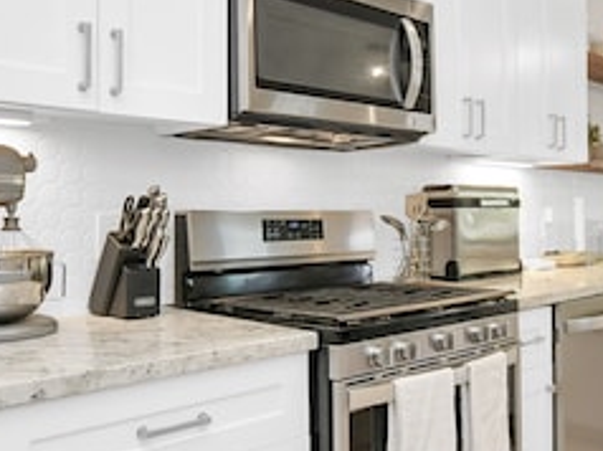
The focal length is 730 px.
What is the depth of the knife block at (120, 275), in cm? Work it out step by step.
Opposite edges: (113, 232), (113, 317)
Physical span ~ 21.5 cm
Span in pixels = 317 - 232 = 85 px
Depth = focal length * physical span / span in pixels = 730 * 21.5 / 85 = 184.6 cm
